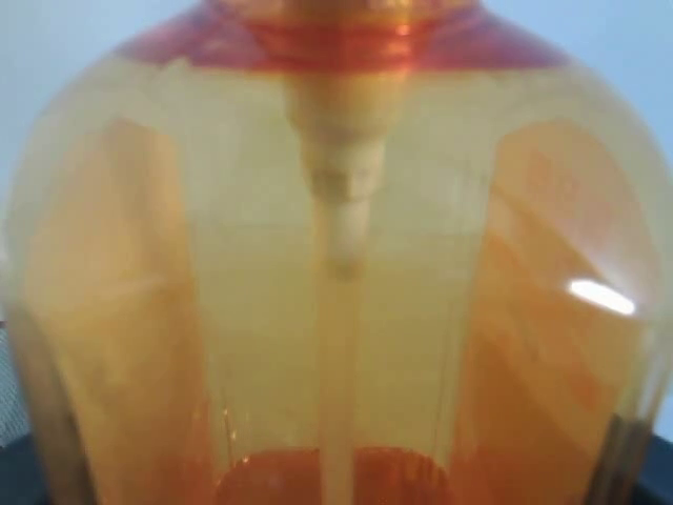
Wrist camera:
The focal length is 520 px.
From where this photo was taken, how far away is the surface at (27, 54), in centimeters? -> 40 centimeters
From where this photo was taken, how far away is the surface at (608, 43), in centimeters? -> 38 centimeters
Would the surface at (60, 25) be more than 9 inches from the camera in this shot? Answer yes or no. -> Yes
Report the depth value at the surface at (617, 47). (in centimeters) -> 38 centimeters
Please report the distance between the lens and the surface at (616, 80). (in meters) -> 0.38 meters
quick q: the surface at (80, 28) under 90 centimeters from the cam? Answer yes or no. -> Yes
